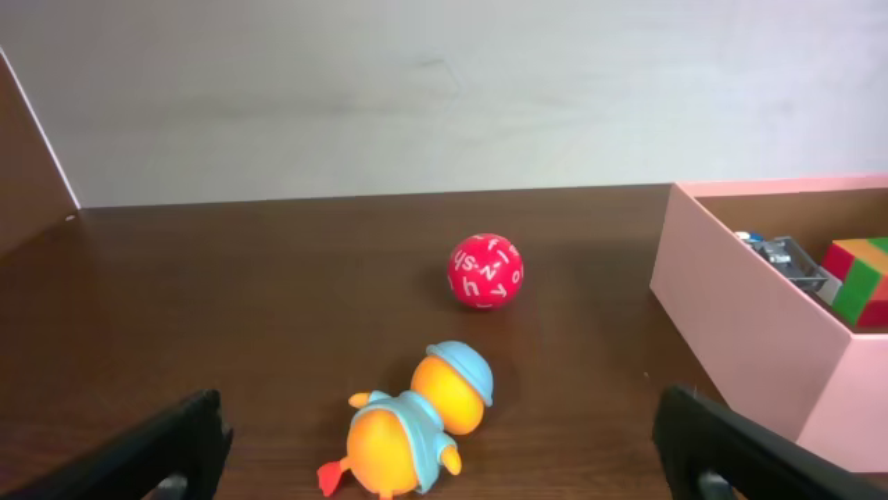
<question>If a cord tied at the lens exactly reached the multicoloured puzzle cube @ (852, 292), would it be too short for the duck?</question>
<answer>No.</answer>
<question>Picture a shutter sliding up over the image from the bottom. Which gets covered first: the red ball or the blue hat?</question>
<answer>The blue hat.</answer>
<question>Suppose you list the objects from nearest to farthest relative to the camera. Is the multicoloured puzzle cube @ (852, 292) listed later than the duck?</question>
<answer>Yes.</answer>
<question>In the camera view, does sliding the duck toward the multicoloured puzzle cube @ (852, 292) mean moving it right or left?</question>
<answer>Right.</answer>
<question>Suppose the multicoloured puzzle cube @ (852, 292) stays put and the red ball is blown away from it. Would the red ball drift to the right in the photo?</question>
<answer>No.</answer>
